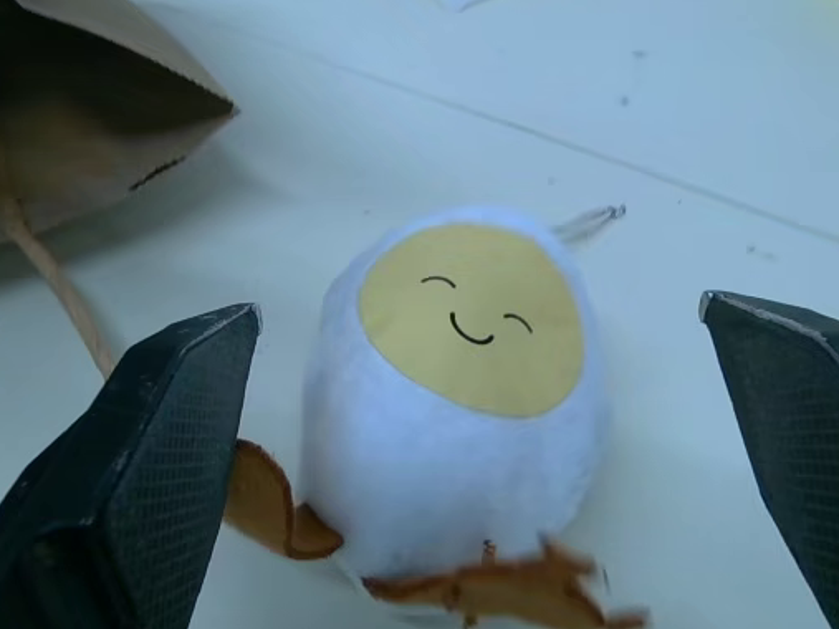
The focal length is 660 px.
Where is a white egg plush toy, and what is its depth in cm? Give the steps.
Pixel: (460, 369)
Edge pixels: (383, 239), (442, 610)
Apparent size = √((442 − 383)² + (610 − 239)²) = 376 px
Actual size ≈ 7.5 cm
Distance = focal length × actual size / apparent size = 660 × 7.5 / 376 = 13.2 cm
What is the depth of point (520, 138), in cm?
25.3
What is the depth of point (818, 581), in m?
0.074
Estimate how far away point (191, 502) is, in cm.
7.5
